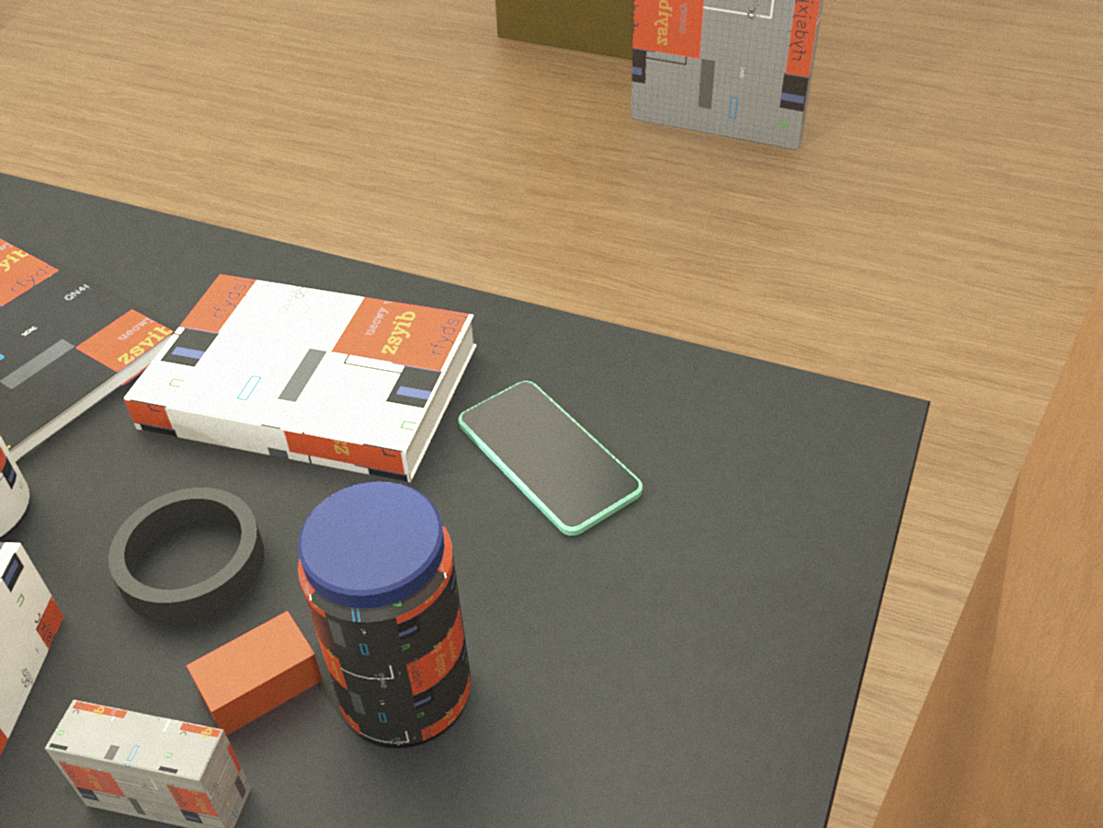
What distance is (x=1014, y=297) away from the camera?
2.19 meters

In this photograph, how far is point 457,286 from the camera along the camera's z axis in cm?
94.1

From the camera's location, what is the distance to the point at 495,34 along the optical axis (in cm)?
305.2

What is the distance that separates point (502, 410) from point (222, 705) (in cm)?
29.9

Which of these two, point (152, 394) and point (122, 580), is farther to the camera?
point (152, 394)

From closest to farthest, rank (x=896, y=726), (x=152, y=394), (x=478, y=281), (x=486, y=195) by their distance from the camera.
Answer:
(x=152, y=394) < (x=896, y=726) < (x=478, y=281) < (x=486, y=195)

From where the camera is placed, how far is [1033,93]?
9.020 feet

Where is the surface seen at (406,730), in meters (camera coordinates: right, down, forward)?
(-0.083, 0.181, 0.623)

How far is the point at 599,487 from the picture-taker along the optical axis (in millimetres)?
765

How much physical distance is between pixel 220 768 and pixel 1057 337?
1939 millimetres

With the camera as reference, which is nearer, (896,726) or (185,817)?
(185,817)

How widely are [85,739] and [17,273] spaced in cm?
52.0

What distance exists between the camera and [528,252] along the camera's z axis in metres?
2.34

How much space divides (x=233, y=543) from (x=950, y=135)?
233.5 centimetres

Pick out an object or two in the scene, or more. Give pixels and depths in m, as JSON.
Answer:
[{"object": "phone", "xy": [551, 457], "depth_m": 0.786}, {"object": "jar", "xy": [386, 610], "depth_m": 0.546}]

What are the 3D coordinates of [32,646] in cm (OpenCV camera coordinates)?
(-31.9, 14.3, 67.3)

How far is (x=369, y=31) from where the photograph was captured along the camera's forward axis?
308.4cm

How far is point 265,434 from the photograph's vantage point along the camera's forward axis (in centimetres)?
79.1
